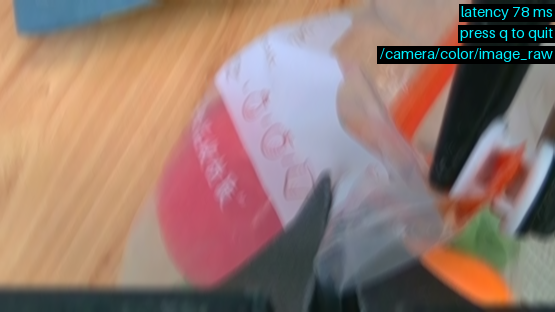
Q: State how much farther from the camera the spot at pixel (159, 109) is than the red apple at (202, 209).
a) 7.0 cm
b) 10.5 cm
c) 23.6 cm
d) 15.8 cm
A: c
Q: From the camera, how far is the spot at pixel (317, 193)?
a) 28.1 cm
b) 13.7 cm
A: b
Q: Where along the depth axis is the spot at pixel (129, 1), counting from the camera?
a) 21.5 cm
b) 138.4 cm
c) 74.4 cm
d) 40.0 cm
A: d
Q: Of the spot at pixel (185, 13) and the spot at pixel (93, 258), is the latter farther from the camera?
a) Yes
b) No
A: b
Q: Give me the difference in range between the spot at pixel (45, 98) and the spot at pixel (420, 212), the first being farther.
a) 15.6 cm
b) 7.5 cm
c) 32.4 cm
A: c
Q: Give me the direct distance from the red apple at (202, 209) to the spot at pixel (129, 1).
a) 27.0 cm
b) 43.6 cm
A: a
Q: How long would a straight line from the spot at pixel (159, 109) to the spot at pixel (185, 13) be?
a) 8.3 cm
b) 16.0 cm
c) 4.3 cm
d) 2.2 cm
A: a
